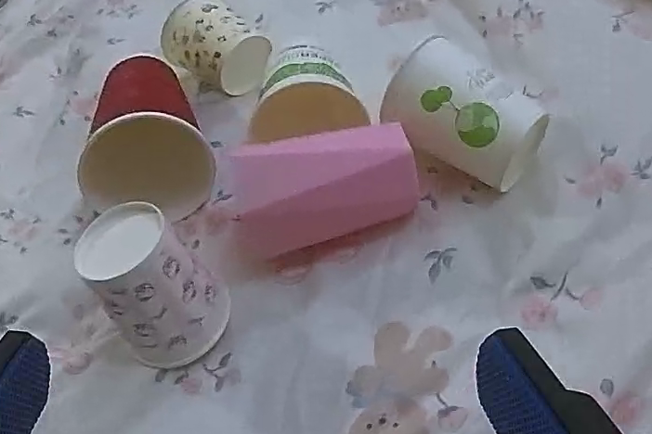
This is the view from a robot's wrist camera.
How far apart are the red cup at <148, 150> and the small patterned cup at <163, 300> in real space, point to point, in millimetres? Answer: 109 millimetres
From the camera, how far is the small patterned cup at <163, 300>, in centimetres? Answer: 28.0 centimetres
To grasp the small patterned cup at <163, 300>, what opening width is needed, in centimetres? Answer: 5.4 centimetres
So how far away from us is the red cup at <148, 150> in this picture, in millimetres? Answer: 352 millimetres
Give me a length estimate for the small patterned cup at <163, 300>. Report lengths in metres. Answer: 0.095 metres
